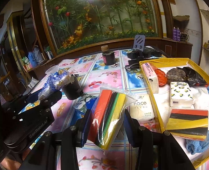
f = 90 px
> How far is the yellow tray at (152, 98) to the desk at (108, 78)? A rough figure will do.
7 inches
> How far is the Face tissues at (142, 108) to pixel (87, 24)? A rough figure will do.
54 inches
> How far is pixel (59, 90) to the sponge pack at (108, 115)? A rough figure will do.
4 inches
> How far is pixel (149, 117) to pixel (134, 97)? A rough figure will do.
2 inches
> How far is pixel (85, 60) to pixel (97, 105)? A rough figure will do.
20 inches
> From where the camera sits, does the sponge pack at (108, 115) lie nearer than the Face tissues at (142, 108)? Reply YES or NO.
YES
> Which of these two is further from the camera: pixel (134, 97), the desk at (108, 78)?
the desk at (108, 78)
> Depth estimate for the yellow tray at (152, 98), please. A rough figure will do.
6 inches
